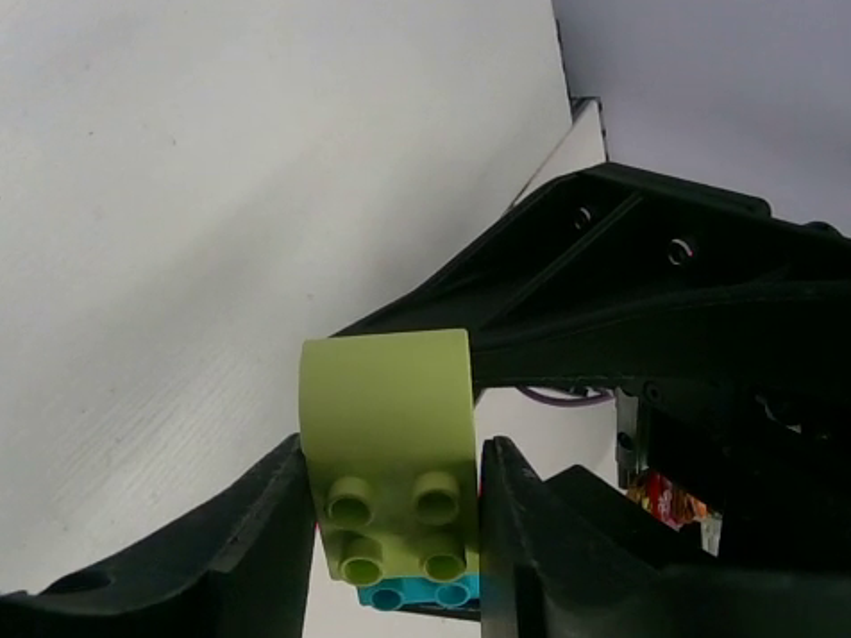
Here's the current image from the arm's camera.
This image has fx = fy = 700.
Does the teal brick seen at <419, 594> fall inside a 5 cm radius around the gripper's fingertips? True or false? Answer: True
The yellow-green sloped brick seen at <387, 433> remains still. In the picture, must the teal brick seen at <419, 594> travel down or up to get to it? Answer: up
